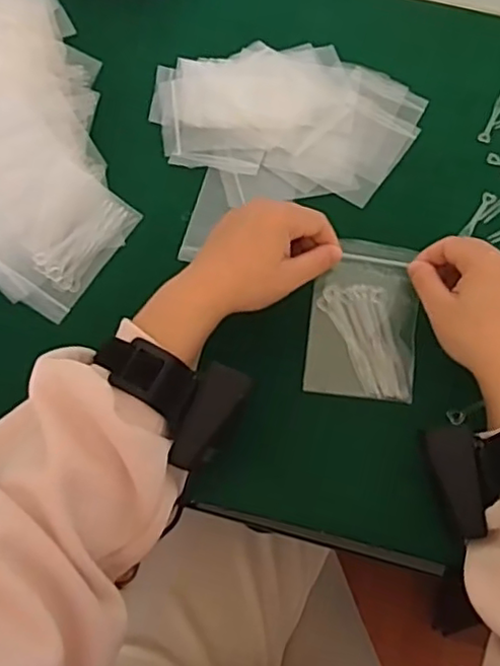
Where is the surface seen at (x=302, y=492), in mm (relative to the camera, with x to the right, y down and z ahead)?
(44, 127, 528)

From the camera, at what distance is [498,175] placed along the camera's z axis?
583 mm

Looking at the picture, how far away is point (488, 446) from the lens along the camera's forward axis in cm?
41.1

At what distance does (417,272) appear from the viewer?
0.476 metres

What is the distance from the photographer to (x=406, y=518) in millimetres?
509

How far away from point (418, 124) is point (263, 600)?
1.506ft

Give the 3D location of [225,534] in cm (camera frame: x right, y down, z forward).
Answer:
(-1.9, 17.2, 56.7)

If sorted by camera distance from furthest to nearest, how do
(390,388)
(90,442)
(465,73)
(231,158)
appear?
(465,73)
(231,158)
(390,388)
(90,442)

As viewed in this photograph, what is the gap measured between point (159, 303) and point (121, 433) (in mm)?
95

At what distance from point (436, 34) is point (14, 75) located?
42.8 centimetres

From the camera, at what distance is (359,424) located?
523mm

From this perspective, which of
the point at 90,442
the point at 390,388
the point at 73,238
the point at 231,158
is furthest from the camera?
the point at 231,158

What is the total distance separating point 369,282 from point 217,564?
10.65 inches

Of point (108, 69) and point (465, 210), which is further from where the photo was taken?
point (108, 69)

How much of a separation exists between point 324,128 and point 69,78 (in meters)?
0.236

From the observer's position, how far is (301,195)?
0.569 metres

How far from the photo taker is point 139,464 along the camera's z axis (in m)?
0.399

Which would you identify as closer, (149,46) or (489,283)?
(489,283)

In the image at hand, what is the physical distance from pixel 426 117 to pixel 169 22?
28.7cm

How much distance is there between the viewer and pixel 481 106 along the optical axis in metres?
0.626

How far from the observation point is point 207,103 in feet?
1.976

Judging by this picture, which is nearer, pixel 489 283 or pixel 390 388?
pixel 489 283

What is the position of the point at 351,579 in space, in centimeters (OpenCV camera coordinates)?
(10.2, 24.3, 64.7)
